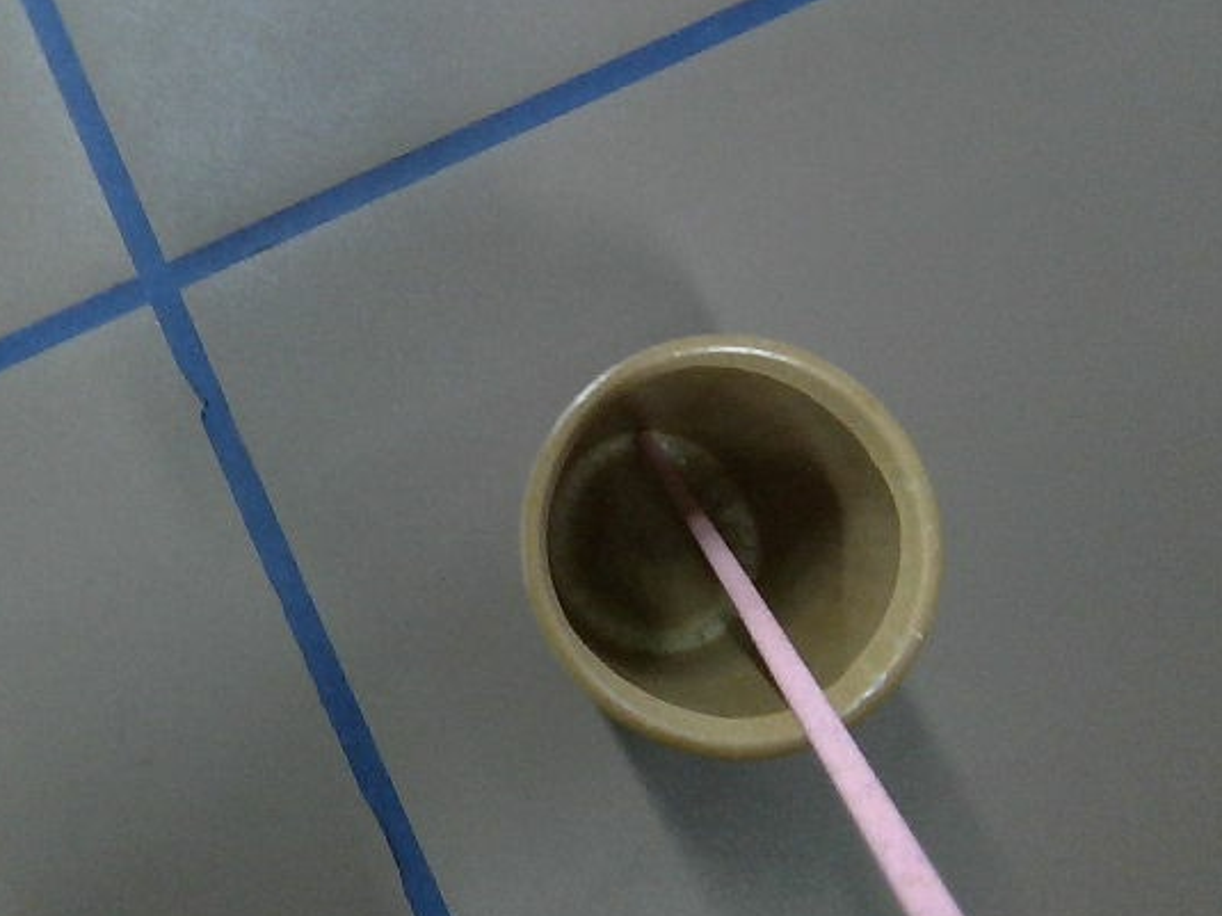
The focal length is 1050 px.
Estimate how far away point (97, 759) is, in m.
0.325
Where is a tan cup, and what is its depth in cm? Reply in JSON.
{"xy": [679, 656], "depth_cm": 29.5}
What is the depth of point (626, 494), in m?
0.313
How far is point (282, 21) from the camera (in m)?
0.344
